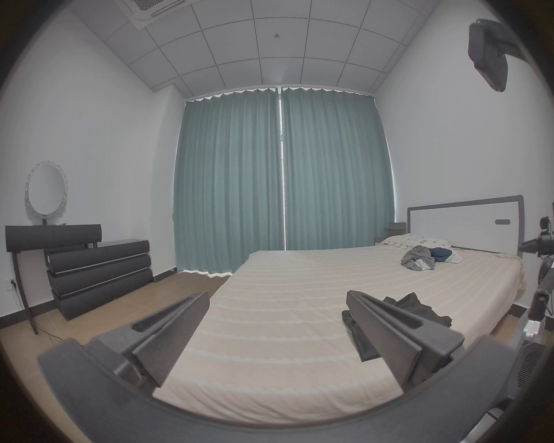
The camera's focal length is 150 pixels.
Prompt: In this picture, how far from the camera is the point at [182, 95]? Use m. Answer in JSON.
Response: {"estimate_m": 1.83}

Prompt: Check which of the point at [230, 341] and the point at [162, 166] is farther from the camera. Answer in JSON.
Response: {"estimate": "point at [162, 166]"}

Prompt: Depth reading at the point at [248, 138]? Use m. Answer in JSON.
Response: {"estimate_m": 1.96}

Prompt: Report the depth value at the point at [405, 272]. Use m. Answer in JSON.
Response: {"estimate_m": 0.68}

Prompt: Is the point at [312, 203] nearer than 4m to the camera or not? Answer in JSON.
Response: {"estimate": true}

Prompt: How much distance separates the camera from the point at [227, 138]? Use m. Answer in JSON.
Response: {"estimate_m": 1.97}

